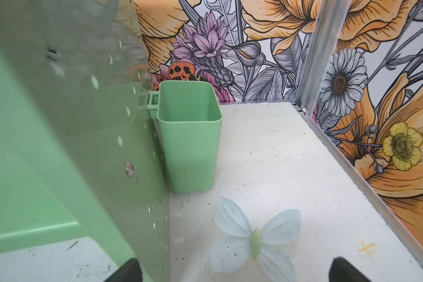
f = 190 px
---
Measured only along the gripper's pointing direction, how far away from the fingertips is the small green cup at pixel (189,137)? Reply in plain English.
The small green cup at pixel (189,137) lies ahead of the gripper tips, along the gripper axis, by 111 mm.
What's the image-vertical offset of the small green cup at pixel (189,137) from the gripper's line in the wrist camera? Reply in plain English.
On the wrist cam picture, the small green cup at pixel (189,137) is away from where the fingers aim, vertically, by 22 mm up.
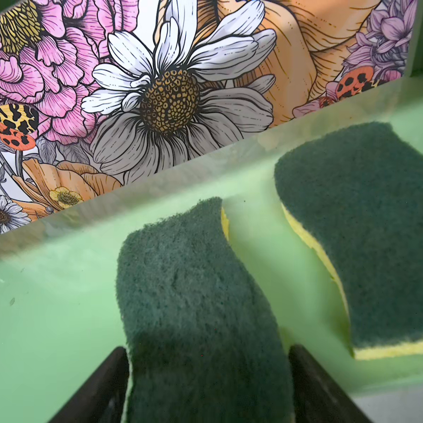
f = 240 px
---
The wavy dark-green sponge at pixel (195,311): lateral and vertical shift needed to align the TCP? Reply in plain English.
To point right at the wavy dark-green sponge at pixel (195,311), I need to shift 4 mm to the left and 9 mm up.
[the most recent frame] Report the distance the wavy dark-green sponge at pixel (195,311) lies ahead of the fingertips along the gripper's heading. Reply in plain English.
The approach depth from the fingertips to the wavy dark-green sponge at pixel (195,311) is about 14 mm.
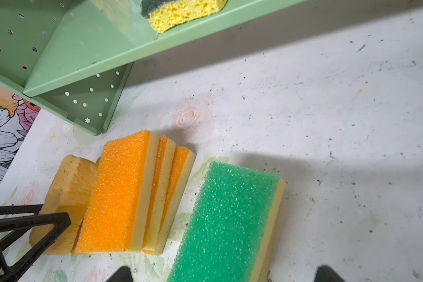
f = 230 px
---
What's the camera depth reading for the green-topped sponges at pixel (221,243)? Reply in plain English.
In this image, the depth of the green-topped sponges at pixel (221,243) is roughly 179 mm.
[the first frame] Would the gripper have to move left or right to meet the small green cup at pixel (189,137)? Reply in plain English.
To line up with the small green cup at pixel (189,137), the gripper must shift left.
